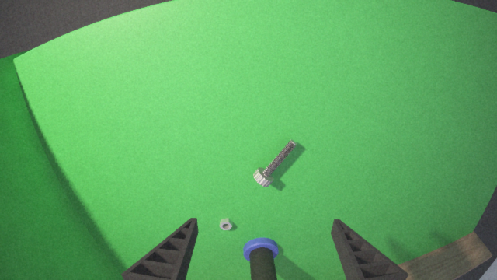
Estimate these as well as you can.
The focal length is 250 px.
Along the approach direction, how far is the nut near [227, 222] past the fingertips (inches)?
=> 12.3
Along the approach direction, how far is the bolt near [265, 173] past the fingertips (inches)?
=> 11.5
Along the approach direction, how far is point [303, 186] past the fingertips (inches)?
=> 13.0
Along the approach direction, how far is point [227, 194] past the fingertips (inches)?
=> 12.5
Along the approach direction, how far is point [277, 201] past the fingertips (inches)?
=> 13.0
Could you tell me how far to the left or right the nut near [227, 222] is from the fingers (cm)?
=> 6.7 left
